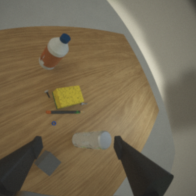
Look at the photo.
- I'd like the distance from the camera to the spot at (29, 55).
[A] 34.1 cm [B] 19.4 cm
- A
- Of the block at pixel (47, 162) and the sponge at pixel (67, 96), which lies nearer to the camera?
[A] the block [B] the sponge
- A
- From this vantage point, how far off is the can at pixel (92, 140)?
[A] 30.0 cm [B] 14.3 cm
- A
